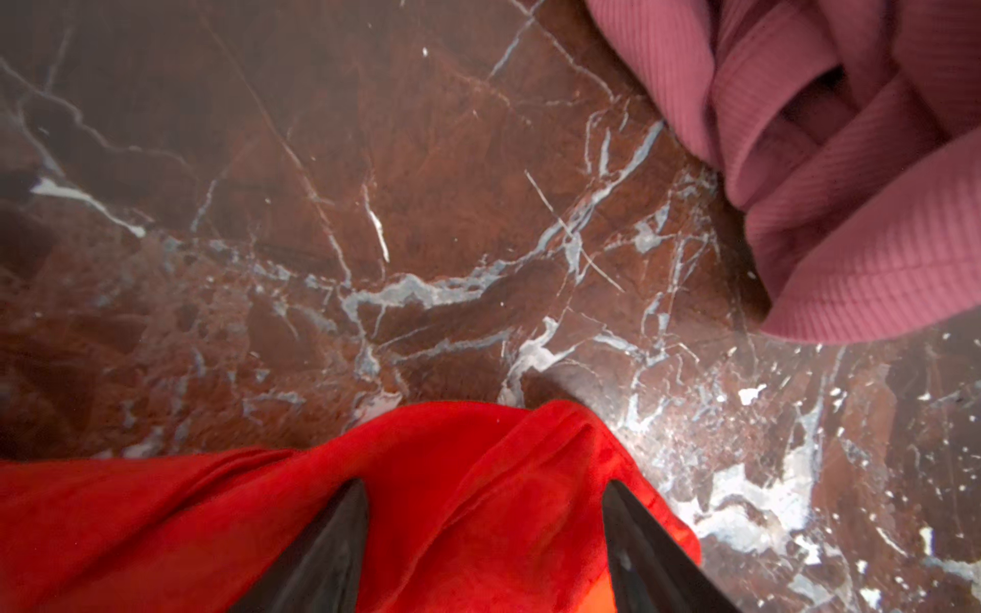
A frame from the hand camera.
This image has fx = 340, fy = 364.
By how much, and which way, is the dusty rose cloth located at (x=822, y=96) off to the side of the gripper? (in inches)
Right by 3.2 in.
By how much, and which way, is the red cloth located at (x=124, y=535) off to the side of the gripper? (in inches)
Left by 3.2 in.
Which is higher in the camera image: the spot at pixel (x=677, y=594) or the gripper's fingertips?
The gripper's fingertips.
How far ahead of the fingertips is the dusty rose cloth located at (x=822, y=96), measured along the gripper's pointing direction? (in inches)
Approx. 1.3 in.
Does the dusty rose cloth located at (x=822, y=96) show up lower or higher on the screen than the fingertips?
Higher.
